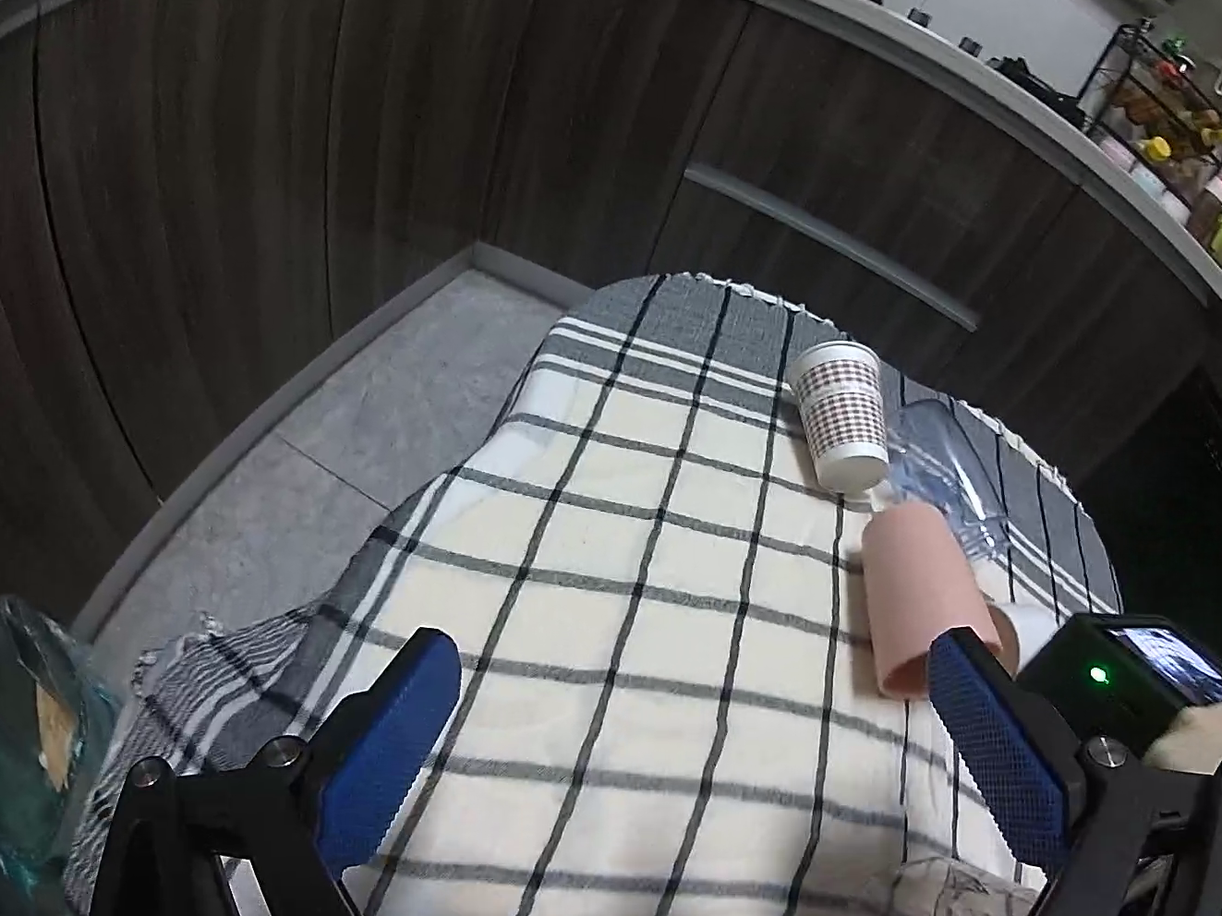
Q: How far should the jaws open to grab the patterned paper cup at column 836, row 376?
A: My estimate is 5.8 cm.
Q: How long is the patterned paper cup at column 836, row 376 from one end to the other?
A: It's 11.2 cm long.
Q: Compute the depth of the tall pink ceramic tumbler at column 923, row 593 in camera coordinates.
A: That's 29.0 cm.
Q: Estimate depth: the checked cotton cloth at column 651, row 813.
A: 22.4 cm, roughly.
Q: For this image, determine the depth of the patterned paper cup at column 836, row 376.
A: The camera is 39.5 cm from the patterned paper cup at column 836, row 376.
